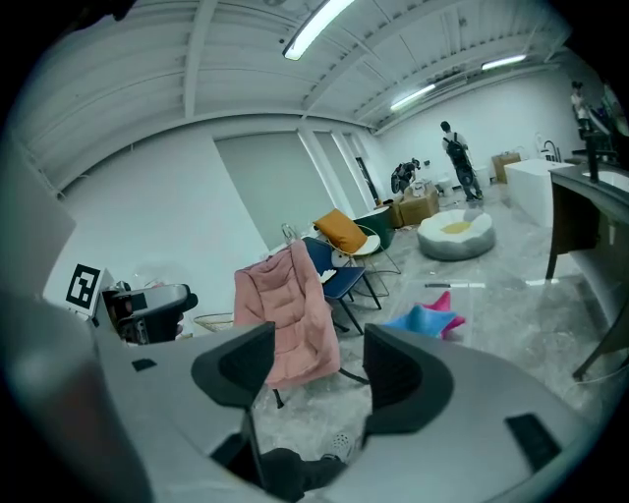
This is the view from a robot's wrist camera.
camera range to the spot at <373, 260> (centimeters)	205
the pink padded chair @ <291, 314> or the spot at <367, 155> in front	pink padded chair @ <291, 314>
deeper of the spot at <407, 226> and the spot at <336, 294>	spot at <407, 226>
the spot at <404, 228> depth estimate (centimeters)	255
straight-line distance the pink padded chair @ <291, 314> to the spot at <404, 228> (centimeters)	255
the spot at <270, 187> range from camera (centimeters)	185
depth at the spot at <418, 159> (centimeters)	344
